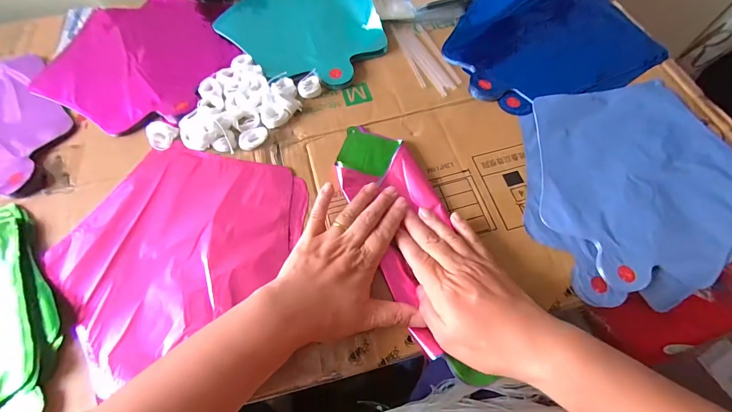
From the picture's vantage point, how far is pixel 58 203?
35.5cm

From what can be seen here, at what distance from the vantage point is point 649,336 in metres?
0.557

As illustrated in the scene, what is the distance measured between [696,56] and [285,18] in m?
1.259

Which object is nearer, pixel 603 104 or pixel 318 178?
pixel 318 178

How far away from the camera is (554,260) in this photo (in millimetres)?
320

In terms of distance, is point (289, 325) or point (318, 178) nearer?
point (289, 325)

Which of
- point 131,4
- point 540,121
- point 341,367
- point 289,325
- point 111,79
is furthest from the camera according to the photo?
point 131,4

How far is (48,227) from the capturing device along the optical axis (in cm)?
34.1

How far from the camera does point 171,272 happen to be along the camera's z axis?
1.034 ft

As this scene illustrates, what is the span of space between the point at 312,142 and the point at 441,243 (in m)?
0.188

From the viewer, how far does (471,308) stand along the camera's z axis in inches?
9.89

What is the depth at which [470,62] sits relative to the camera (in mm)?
431

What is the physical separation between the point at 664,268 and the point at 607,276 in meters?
0.058

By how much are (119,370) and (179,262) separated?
3.78 inches

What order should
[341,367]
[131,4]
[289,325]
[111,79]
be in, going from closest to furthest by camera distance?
[289,325]
[341,367]
[111,79]
[131,4]

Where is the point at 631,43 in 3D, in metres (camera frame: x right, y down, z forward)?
(0.352, -0.215, 0.442)

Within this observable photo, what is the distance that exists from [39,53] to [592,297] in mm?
747

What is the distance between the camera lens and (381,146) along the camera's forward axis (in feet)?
1.232

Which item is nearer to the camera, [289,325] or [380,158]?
[289,325]

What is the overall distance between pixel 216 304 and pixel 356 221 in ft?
0.481

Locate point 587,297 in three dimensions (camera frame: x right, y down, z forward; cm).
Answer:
(20.3, 8.4, 30.5)

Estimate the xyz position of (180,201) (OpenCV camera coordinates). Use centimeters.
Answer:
(-19.5, -0.5, 35.1)

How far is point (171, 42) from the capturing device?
0.469 m
